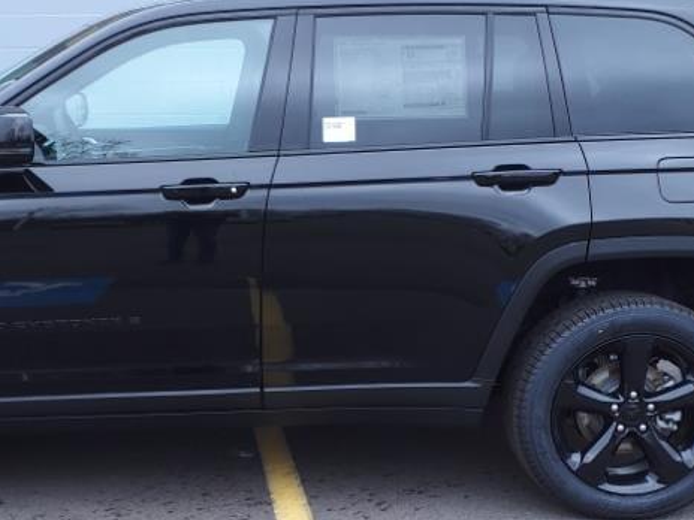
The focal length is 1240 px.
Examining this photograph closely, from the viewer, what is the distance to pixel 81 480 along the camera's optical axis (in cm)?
472

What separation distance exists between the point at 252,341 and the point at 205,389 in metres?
0.24

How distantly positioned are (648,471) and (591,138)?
47.5 inches

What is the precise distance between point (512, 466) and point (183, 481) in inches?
53.2

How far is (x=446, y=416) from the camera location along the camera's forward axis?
4421 mm

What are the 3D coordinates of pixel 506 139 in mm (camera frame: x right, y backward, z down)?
(541, -4364, -410)

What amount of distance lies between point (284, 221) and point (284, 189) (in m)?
0.11

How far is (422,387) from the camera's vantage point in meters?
4.37

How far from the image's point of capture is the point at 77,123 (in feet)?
13.9

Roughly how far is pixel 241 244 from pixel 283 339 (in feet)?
1.21

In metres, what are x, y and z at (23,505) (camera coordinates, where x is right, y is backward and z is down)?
(-1.19, -4.43, 0.91)

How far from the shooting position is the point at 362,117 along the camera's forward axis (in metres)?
4.32

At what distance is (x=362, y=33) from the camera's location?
4.38m

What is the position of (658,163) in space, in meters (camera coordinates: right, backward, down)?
(1.05, -4.36, -0.32)

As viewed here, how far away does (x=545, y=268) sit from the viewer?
429 centimetres

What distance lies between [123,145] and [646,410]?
2.04 metres

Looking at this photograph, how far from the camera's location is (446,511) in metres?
4.52

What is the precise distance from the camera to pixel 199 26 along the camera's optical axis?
14.2 feet
